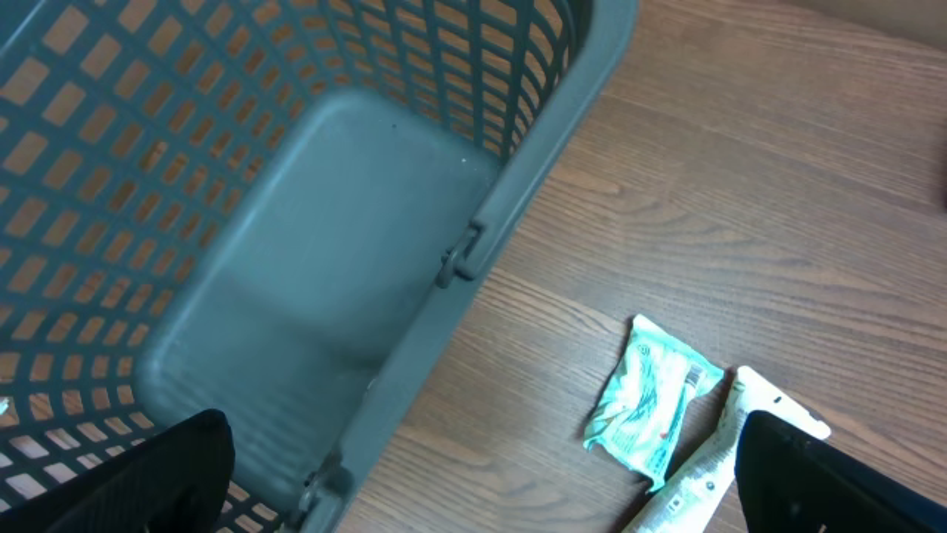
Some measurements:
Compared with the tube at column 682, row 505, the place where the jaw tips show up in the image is higher.
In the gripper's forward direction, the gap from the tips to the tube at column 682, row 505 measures 18.3 cm.
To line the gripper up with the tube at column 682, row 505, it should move 16.2 cm right and 25.8 cm down.
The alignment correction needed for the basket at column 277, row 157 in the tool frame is 19.4 cm left and 3.6 cm down.
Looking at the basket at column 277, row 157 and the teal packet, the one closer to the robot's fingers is the teal packet.
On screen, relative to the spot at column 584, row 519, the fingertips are higher.
